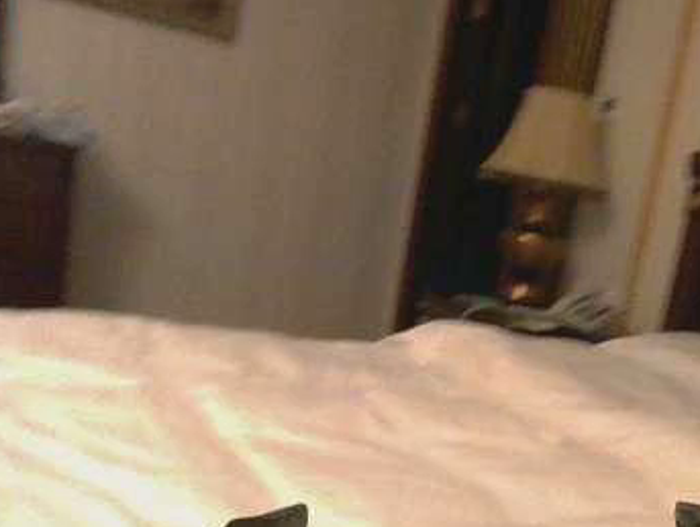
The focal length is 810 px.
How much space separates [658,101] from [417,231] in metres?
1.55

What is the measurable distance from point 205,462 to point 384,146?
10.347 feet

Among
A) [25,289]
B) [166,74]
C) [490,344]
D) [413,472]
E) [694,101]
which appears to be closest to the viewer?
[413,472]

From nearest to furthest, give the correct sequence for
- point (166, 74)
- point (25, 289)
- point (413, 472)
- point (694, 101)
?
1. point (413, 472)
2. point (694, 101)
3. point (25, 289)
4. point (166, 74)

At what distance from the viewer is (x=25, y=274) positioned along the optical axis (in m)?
2.90

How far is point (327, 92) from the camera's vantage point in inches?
149.61

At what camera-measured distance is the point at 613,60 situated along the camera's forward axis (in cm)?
284.1

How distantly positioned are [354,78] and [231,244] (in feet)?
3.12

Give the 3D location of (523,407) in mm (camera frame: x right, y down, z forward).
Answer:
(311, 257, 1402)

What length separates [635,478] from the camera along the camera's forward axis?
1.07 meters

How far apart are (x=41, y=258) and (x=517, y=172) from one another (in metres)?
1.65

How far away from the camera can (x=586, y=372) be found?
1564 mm

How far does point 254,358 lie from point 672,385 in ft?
2.75

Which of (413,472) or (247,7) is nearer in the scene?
(413,472)

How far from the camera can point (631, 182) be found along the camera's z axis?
2.69 metres

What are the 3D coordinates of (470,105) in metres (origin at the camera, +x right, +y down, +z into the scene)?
(0.592, -0.765, 3.939)

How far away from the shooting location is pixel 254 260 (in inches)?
149.18

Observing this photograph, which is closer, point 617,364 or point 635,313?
point 617,364

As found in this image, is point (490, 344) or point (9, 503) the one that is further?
point (490, 344)

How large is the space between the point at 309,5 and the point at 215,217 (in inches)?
40.25

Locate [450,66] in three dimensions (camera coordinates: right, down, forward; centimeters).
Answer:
(48.3, -92.9, 387.2)

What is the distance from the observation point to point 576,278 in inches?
113.58

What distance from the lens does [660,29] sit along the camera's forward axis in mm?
2649
